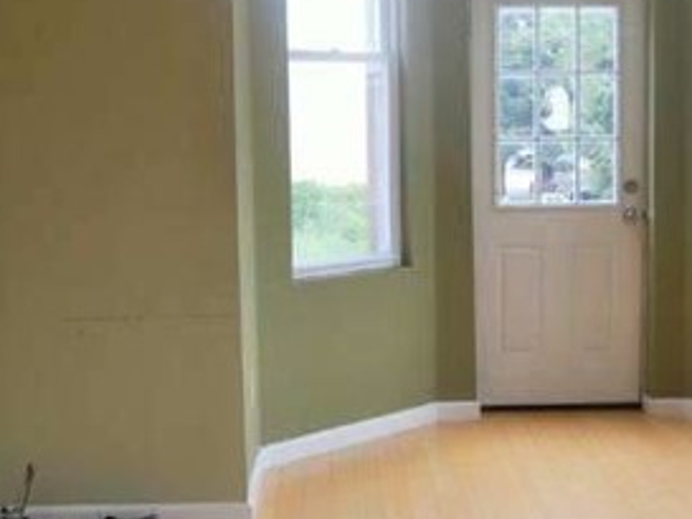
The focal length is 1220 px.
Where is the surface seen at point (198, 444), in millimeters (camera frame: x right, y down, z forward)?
(-479, 606, 4031)

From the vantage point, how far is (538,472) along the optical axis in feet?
15.3

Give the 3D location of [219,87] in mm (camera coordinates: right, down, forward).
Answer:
(-401, -549, 3917)

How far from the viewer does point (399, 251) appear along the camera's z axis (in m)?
5.38

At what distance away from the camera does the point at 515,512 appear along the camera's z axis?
4.16 m

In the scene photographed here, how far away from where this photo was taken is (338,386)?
5121 millimetres

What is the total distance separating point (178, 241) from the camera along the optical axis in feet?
13.0

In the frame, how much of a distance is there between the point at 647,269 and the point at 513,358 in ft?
2.44

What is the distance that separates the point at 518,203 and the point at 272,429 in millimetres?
1595

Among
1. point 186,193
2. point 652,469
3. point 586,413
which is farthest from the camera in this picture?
point 586,413

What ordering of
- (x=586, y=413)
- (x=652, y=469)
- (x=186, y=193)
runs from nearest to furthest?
(x=186, y=193), (x=652, y=469), (x=586, y=413)

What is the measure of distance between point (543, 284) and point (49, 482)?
8.28 feet

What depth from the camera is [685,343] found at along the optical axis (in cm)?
558

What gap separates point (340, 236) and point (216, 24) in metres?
1.49

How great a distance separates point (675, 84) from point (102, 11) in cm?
274

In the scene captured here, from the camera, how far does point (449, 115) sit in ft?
17.8

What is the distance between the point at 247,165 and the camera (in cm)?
441

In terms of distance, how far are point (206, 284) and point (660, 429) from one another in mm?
2353

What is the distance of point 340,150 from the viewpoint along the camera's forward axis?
5.15m

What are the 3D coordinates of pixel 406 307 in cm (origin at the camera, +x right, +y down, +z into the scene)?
(27, 21, 539)

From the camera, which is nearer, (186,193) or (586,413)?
(186,193)

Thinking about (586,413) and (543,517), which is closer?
(543,517)

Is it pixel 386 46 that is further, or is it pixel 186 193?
pixel 386 46
